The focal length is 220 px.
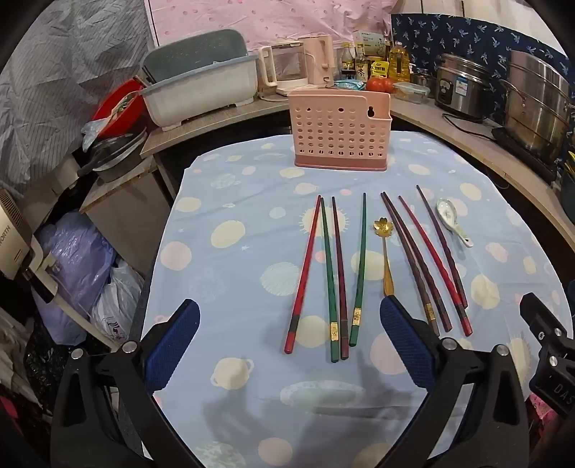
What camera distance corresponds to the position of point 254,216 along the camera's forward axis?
0.33 m

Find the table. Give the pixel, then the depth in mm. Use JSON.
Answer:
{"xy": [223, 274], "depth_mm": 263}

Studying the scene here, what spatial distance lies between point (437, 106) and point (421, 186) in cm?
69.8

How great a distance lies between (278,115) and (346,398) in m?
0.78

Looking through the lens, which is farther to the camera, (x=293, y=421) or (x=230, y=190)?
(x=230, y=190)

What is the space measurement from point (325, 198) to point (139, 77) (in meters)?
0.76

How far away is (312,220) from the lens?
12.38 inches

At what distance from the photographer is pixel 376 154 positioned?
0.38m

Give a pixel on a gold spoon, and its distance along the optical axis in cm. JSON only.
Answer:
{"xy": [385, 252], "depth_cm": 25.9}

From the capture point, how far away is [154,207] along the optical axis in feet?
2.27

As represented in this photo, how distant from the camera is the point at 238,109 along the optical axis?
0.64m

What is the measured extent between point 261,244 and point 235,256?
0.127 ft

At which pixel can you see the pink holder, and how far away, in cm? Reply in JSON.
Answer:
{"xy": [340, 130], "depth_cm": 35.9}

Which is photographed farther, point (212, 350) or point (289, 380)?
point (212, 350)

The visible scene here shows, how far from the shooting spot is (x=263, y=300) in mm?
234

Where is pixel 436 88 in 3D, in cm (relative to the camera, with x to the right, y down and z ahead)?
(62.9, -61.3, 62.4)

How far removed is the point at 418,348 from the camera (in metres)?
0.07

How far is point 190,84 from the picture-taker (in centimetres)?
52.3

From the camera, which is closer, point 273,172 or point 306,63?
point 273,172

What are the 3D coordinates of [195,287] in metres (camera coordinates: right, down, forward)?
(-0.115, 0.066, 0.252)
